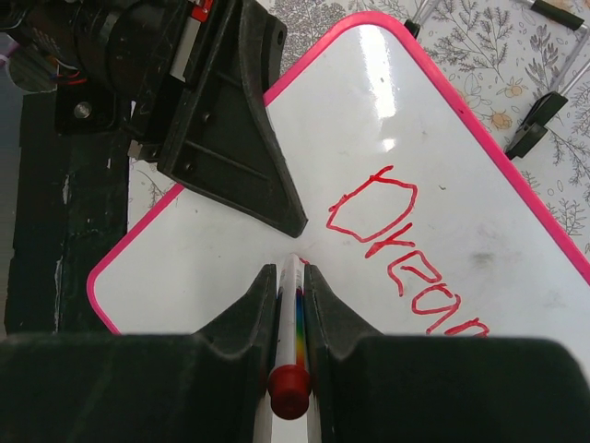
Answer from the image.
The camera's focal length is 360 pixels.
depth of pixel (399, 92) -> 17.9 centimetres.
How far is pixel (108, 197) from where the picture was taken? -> 37.5 centimetres.
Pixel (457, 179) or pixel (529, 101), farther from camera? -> Pixel (529, 101).
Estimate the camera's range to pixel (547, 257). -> 17.9 centimetres.
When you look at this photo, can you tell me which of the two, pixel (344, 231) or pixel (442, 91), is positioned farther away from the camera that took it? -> Pixel (344, 231).
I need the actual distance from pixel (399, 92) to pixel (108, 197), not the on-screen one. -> 31.7 centimetres.
